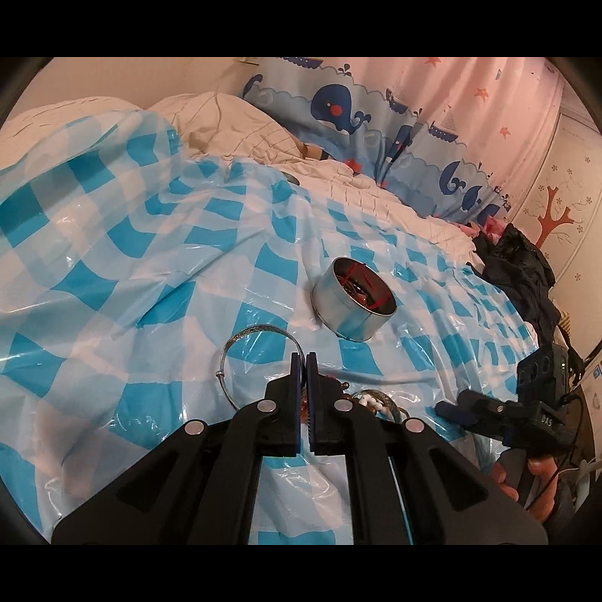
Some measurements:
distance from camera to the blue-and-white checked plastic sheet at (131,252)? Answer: ~8.2 in
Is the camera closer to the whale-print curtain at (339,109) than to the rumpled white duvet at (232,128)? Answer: nope
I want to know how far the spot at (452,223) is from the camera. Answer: ~41.8 in
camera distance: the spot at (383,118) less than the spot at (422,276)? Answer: nope
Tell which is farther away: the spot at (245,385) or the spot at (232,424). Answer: the spot at (245,385)
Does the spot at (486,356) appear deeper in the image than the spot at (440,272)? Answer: nope
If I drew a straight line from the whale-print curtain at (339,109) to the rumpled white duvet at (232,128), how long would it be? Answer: ~19.1 in
